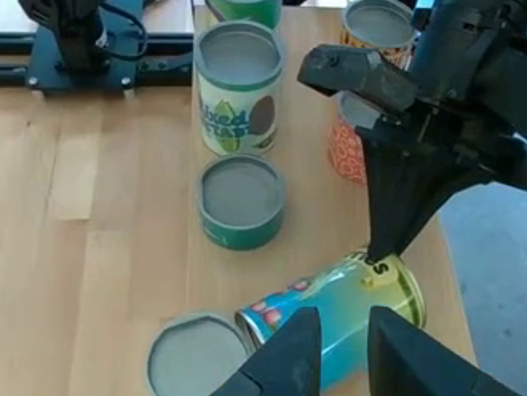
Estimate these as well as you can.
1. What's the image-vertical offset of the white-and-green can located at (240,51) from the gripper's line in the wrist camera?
5.5 cm up
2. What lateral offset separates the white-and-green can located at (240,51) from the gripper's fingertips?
4.8 cm left
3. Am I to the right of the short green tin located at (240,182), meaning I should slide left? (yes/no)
yes
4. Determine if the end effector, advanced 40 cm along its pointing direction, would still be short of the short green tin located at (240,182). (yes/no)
no
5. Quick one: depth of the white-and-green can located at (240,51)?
37.0 cm
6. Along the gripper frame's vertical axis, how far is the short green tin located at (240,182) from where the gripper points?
3.6 cm down
